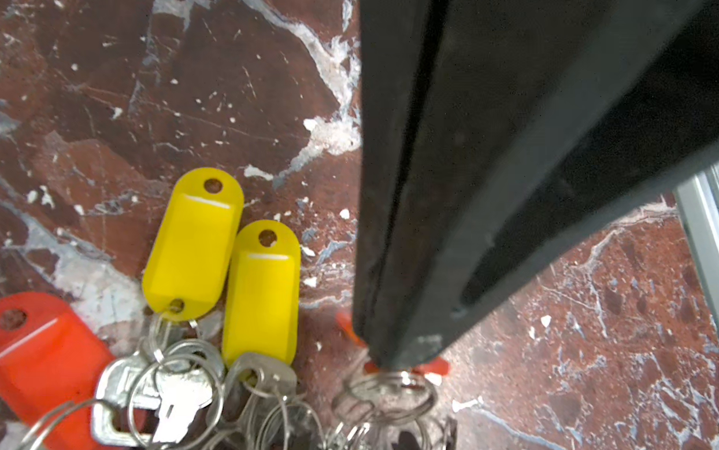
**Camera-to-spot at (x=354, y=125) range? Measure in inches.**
6.3

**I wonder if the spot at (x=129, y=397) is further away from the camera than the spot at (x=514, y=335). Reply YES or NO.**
NO.

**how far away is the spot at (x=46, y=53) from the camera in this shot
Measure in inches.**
5.2

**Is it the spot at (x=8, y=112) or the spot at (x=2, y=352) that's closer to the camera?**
spot at (x=2, y=352)

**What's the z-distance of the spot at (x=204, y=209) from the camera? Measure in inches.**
4.8

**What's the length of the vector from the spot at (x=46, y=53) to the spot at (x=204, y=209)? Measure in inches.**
3.0

